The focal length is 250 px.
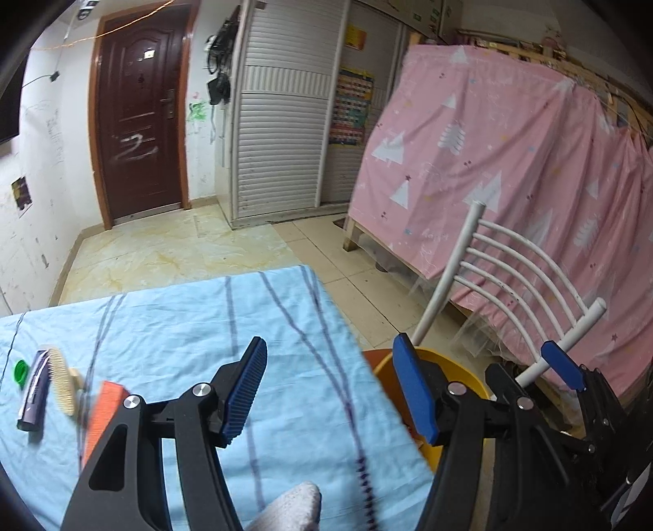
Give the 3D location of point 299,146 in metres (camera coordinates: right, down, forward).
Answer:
(-0.209, -0.988, 1.692)

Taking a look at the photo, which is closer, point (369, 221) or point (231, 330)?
point (231, 330)

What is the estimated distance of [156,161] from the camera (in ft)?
5.38

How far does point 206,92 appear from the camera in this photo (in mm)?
1470

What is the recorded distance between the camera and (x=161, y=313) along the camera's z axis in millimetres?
230

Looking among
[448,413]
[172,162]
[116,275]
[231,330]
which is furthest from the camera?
[172,162]

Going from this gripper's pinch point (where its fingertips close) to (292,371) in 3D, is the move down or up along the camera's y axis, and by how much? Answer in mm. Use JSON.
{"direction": "down", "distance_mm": 48}

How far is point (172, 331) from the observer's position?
0.22 m

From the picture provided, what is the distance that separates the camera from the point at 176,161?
1746mm

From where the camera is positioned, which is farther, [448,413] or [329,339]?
[329,339]

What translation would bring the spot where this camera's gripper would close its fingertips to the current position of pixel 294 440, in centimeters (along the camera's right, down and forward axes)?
(-2.5, 8.8, 3.1)

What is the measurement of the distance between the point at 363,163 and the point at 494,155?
0.80 m

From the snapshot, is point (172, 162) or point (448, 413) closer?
point (448, 413)

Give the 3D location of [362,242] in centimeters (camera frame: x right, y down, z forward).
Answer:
(24.7, -25.5, 176.7)

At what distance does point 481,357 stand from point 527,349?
36.1 centimetres

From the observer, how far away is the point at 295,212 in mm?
2041

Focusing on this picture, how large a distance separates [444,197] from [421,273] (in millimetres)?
421

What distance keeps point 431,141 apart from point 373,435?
4.387ft

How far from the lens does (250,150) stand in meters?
1.52

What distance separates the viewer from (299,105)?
147.8 centimetres

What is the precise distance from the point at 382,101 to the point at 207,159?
1662 mm

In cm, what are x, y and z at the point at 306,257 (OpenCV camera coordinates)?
(-14.0, -14.1, 167.8)

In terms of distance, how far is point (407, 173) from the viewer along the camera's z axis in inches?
48.37

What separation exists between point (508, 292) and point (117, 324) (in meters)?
0.66

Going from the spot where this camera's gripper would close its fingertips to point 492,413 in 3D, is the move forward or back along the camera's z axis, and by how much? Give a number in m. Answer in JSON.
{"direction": "back", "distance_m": 0.067}

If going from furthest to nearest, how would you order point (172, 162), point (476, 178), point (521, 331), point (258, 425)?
point (172, 162) > point (476, 178) > point (521, 331) > point (258, 425)

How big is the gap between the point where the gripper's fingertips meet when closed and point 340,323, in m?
0.14
